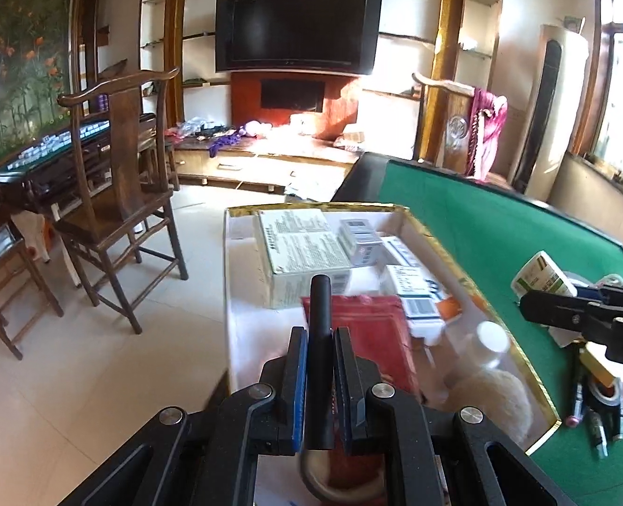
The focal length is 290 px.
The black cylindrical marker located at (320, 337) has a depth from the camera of 11.8 cm.
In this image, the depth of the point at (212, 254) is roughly 154.1 cm.
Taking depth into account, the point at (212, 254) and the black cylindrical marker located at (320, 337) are 152.8 cm apart.
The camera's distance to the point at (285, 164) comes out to 199.1 cm.
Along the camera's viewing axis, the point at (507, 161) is 172.5 cm out.
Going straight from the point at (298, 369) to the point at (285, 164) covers 202.6 cm.
